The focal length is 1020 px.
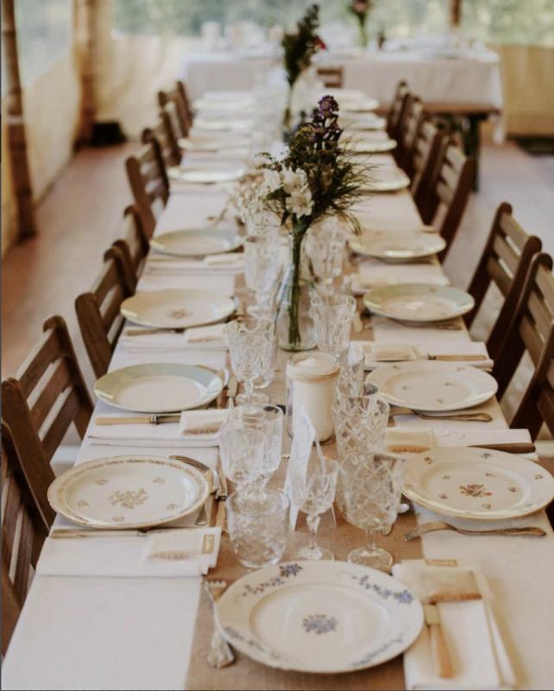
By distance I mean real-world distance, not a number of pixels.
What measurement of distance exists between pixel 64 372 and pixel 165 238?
1.11m

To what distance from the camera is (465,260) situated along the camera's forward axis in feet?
18.3

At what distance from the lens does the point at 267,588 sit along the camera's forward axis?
59.3 inches

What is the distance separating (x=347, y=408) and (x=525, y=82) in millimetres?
7507

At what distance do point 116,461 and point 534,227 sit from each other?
191 inches

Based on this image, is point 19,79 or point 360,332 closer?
point 360,332

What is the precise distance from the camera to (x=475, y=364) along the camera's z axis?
236cm

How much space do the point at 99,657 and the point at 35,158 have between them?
5.91 m

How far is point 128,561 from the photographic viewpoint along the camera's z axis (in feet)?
5.28

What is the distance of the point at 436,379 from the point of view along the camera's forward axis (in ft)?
7.51

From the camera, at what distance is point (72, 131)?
27.2 feet

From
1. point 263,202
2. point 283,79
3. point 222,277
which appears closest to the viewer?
point 263,202

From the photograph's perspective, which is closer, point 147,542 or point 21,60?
point 147,542

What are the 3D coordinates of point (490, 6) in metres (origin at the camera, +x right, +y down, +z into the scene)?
(1.82, -2.89, 8.72)

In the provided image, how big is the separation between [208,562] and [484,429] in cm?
72

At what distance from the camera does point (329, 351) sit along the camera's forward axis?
2.28m

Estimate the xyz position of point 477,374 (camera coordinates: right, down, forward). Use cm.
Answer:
(45, 6, 229)

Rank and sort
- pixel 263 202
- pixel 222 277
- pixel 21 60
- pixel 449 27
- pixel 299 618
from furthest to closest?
1. pixel 449 27
2. pixel 21 60
3. pixel 222 277
4. pixel 263 202
5. pixel 299 618

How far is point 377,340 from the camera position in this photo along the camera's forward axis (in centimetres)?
255

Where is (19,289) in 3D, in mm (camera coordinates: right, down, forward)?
(-1313, -284, 5211)

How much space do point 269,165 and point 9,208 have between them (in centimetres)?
394

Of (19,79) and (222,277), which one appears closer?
(222,277)

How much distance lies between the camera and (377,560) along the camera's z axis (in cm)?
161
